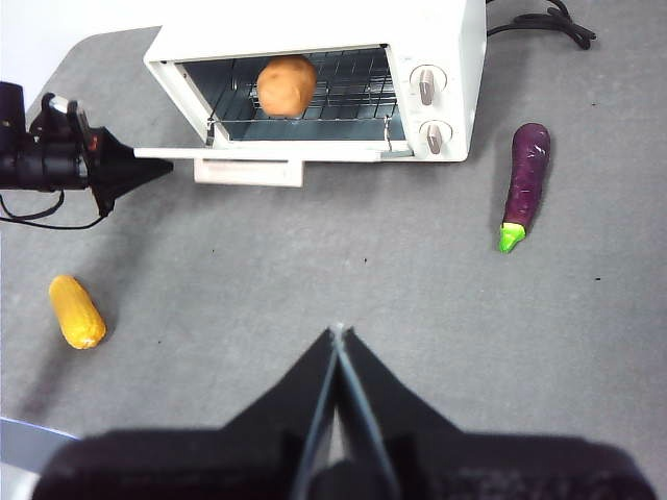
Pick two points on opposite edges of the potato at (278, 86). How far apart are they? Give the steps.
Physical span ≈ 6.9 cm
Edge pixels: (256, 86), (316, 86)
Span in the image = 316 − 256 = 60 px
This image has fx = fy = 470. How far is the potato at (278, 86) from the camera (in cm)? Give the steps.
Depth = focal length × physical span / span in the image = 470 × 6.9 / 60 = 54.0 cm
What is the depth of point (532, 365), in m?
0.461
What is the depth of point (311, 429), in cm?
8.1
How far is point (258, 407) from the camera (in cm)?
8.6
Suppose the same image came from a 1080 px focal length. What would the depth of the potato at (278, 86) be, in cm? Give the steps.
Depth = focal length × physical span / span in the image = 1080 × 6.9 / 60 = 124.2 cm
